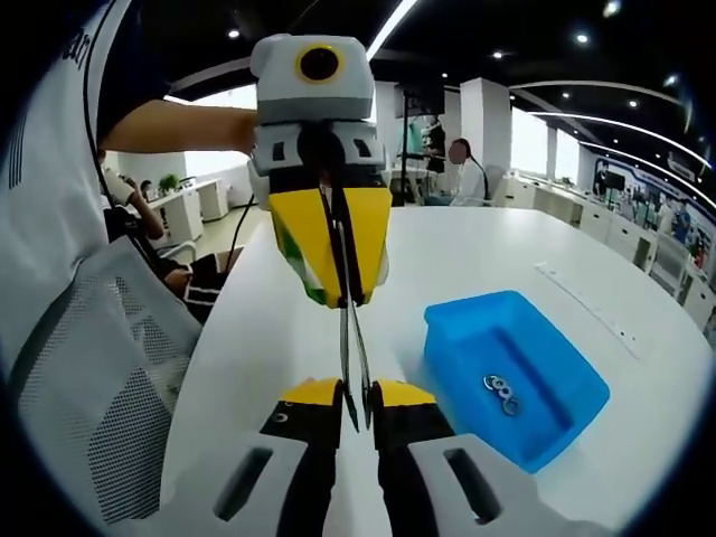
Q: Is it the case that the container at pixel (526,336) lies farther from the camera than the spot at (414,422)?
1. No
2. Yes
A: 2
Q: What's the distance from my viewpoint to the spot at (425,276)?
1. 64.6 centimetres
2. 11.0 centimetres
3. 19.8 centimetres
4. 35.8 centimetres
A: 4
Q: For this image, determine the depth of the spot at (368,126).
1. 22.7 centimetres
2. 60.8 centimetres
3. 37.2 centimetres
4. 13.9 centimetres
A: 4
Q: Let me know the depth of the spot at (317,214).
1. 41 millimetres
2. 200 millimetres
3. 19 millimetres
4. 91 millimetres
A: 4
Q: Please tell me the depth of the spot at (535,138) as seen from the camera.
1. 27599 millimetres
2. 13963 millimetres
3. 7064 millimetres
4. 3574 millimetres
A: 4
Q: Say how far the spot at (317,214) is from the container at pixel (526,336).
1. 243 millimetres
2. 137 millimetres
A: 1
